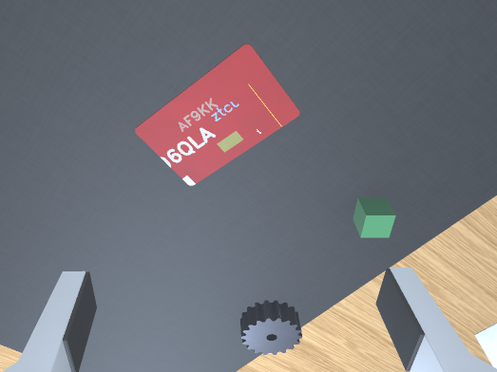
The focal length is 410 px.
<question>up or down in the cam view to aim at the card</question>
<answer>Up.</answer>
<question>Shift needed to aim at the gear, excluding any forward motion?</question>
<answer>Right: 37 mm, down: 163 mm.</answer>
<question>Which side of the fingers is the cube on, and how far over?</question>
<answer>Right: 95 mm.</answer>
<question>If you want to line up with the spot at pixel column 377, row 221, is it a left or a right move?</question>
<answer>Right.</answer>
